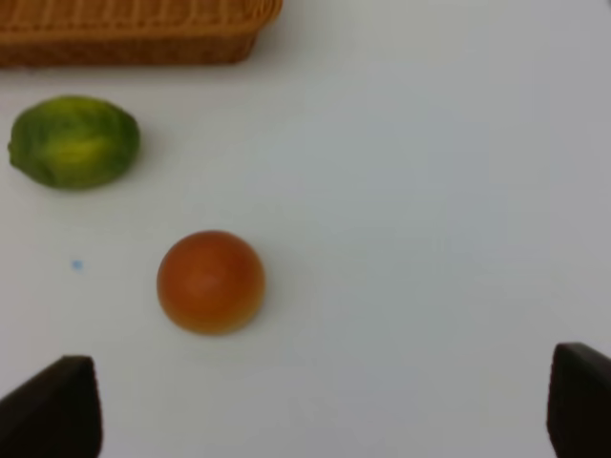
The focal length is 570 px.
Prompt: Which way, right or left, would I slide the gripper in a photo edit to move it toward the green fruit at x=73, y=142?
Response: Left

Prompt: Would shoving the green fruit at x=73, y=142 leftward bring it closer to the middle of the picture?
Response: No

